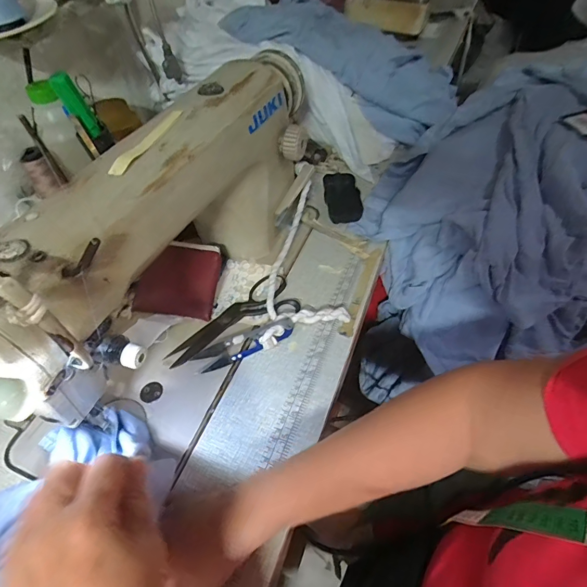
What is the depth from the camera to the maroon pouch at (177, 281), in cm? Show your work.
Opposite edges: (131, 287), (217, 287)
True size across the view ≈ 10.7 cm
Size in the image = 217 - 131 = 86 px
Focal length ≈ 390 px
Depth = focal length * true size / size in the image = 390 * 10.7 / 86 = 48.5 cm
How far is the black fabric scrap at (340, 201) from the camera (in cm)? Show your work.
Opposite edges: (342, 173), (342, 223)
True size across the view ≈ 8.1 cm
Size in the image = 223 - 173 = 50 px
Depth = focal length * true size / size in the image = 390 * 8.1 / 50 = 63.2 cm
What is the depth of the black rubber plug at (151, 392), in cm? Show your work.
Opposite edges: (140, 392), (163, 392)
True size across the view ≈ 2.5 cm
Size in the image = 163 - 140 = 23 px
Depth = focal length * true size / size in the image = 390 * 2.5 / 23 = 42.4 cm
